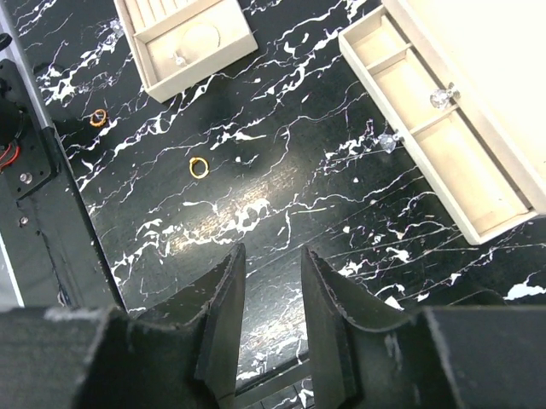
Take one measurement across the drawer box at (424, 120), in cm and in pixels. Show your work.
True span ≈ 22.6 cm
Edges: (354, 24), (505, 231)
Span in the image = sqrt((505 - 354)^2 + (231 - 24)^2) = 256 px
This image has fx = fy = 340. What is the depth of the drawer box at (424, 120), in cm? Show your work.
Depth = focal length * true span / span in the image = 340 * 22.6 / 256 = 30.0 cm
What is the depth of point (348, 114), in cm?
33.6
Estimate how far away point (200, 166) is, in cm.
37.3
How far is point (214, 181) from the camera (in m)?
0.366
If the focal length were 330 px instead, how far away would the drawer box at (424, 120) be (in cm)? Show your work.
Depth = focal length * true span / span in the image = 330 * 22.6 / 256 = 29.1 cm
